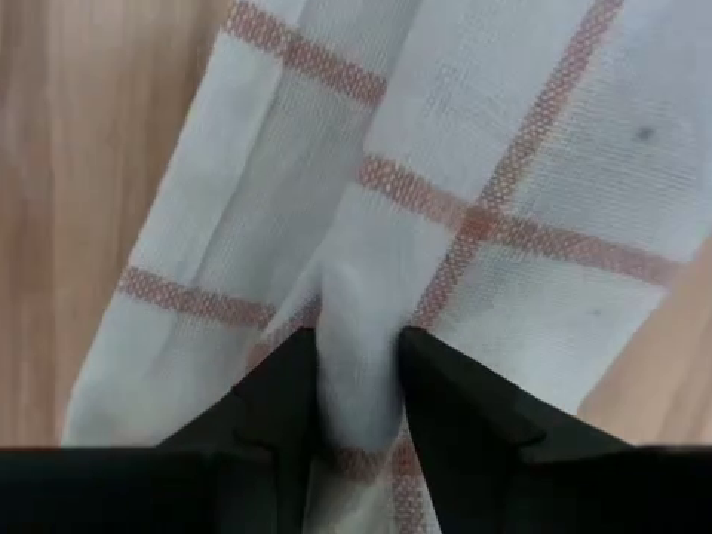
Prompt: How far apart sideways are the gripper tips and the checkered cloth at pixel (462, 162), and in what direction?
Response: 2.2 cm to the right

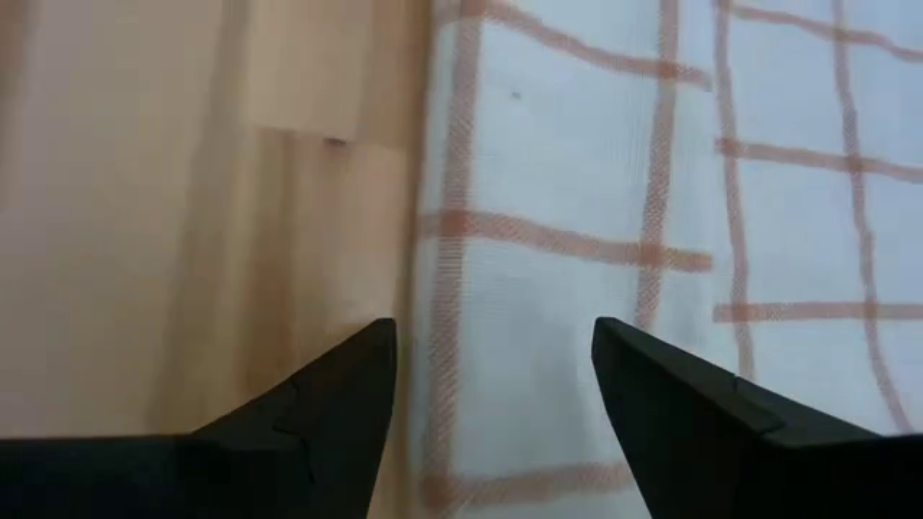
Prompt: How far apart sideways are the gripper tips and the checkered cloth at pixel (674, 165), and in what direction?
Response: 5.8 cm to the right

